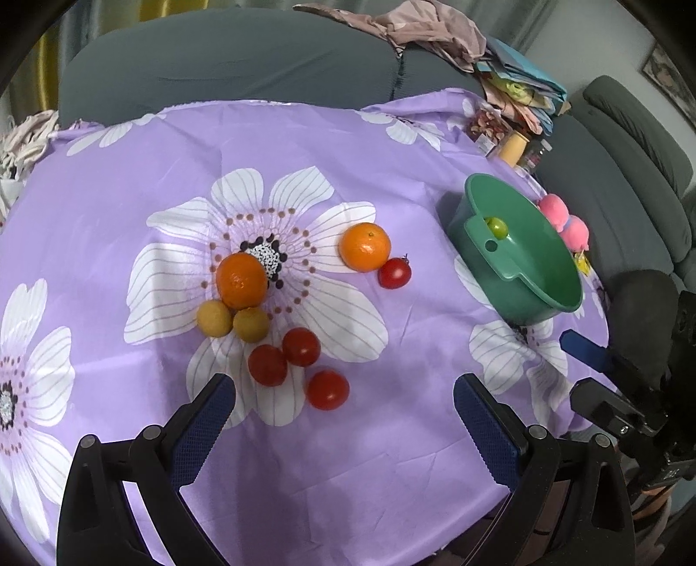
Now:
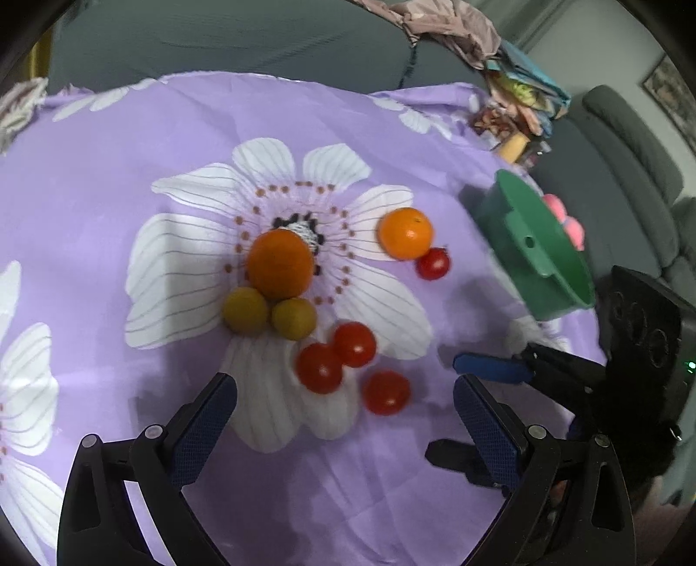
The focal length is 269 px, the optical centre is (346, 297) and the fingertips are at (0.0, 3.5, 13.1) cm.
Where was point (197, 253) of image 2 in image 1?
[179, 273]
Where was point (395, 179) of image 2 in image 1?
[360, 195]
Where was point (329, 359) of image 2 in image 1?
[275, 358]
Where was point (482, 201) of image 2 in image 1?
[457, 208]
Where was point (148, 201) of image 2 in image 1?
[143, 233]
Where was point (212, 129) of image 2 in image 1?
[198, 164]
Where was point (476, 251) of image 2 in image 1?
[443, 259]
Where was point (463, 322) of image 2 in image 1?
[422, 328]
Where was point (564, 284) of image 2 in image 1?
[534, 286]
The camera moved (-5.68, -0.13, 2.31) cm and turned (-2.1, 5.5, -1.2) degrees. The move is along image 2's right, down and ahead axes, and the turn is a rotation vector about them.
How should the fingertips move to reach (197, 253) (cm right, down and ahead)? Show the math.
In image 1: (179, 273)
Lens distortion: too large to triangulate
Estimated depth ≈ 14.5 cm
Right of the camera ≈ -9.1 cm
Down from the camera ≈ -2.7 cm
From the fingertips = (right, down, depth) − fingertips = (-9.1, -2.7, 14.5) − (0.0, 3.5, 13.1) = (-9.1, -6.2, 1.4) cm
Between the fingers? no
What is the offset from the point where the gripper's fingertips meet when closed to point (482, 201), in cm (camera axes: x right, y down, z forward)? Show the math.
In image 1: (457, 208)
Lens distortion: too large to triangulate
Estimated depth ≈ 27.7 cm
Right of the camera ≈ 16.2 cm
Down from the camera ≈ -11.5 cm
From the fingertips = (right, down, depth) − fingertips = (16.2, -11.5, 27.7) − (0.0, 3.5, 13.1) = (16.2, -15.0, 14.6) cm
Between the fingers? no
